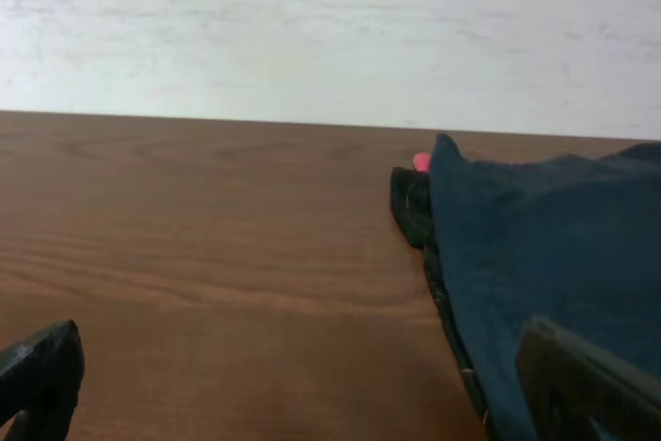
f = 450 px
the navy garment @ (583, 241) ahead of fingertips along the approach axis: 24.2 centimetres
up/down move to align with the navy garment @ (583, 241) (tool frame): 11.6 centimetres down
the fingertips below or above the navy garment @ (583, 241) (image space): below
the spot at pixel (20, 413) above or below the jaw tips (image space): below
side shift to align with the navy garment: 23.5 centimetres right
